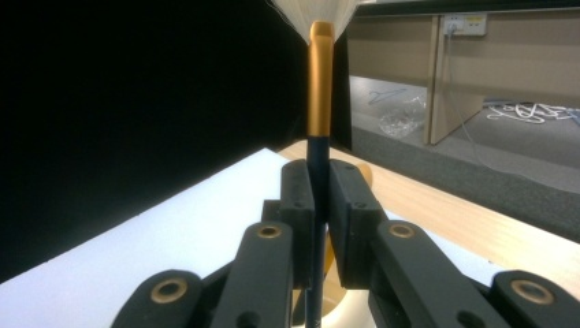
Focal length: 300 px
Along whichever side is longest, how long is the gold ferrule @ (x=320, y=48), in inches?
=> 1.3 inches
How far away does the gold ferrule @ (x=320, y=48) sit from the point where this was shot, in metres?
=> 0.082 metres
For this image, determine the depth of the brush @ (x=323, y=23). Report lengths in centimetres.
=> 8.5 centimetres
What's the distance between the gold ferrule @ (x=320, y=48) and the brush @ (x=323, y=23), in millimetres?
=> 8 millimetres
